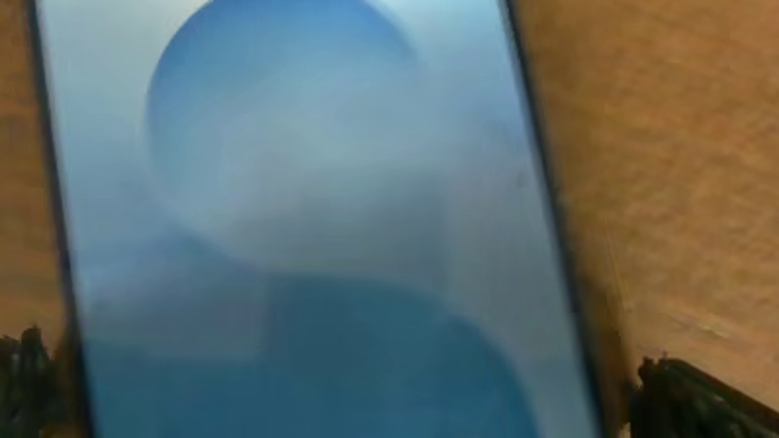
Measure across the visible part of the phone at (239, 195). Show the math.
Physical size ≈ 7.9 cm
Opposite edges: (59, 223), (541, 151)
Size in the image = sqrt((541 - 59)^2 + (223 - 151)^2) = 487 px
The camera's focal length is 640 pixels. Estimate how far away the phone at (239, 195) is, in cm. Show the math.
Distance = focal length * physical size / size in the image = 640 * 7.9 / 487 = 10.4 cm
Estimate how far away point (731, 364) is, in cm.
10.6
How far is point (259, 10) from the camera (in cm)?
10.2
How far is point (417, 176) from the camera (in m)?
0.099
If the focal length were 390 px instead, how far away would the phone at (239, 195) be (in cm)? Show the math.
Distance = focal length * physical size / size in the image = 390 * 7.9 / 487 = 6.3 cm
